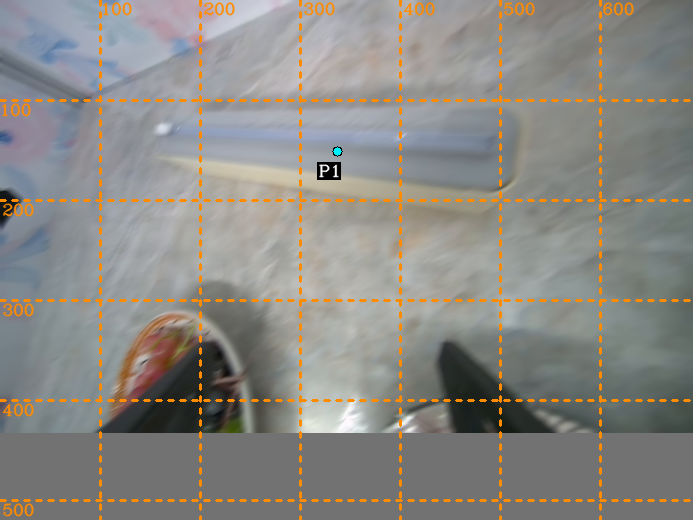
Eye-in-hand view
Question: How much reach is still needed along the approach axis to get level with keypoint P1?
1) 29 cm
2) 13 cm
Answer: 2) 13 cm

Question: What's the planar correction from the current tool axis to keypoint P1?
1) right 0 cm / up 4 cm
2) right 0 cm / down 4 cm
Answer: 1) right 0 cm / up 4 cm

